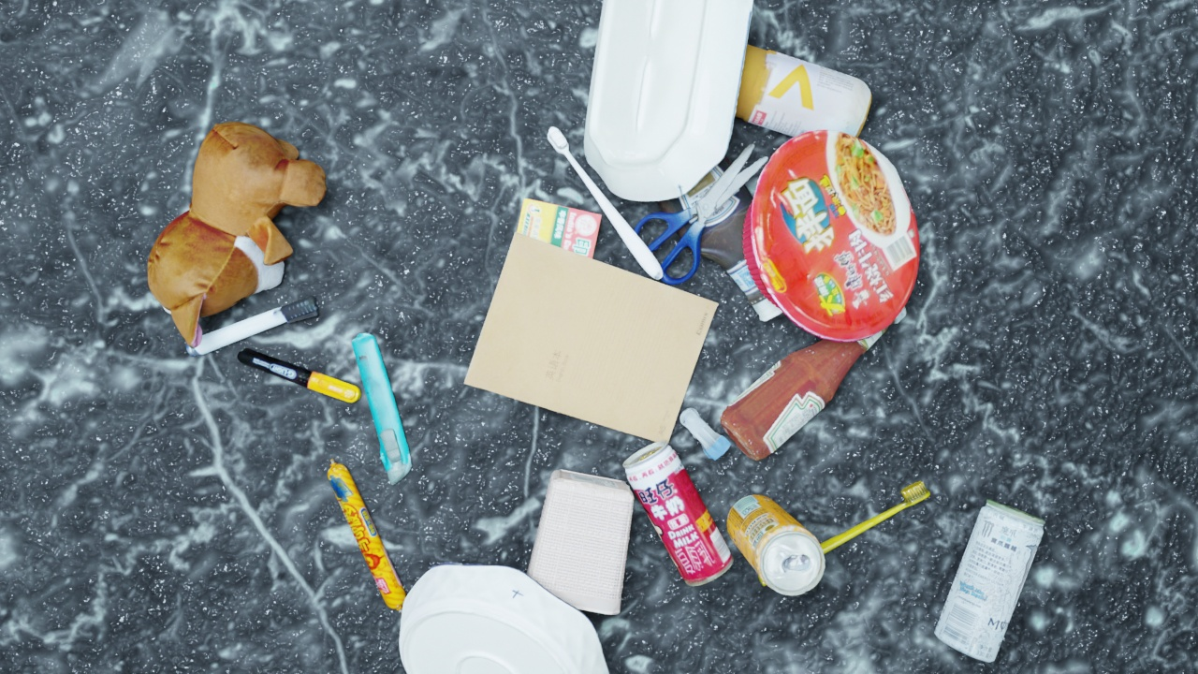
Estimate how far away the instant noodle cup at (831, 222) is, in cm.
79.6
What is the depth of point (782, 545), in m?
0.755
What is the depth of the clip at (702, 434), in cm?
84.5
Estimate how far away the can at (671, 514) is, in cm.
82.6
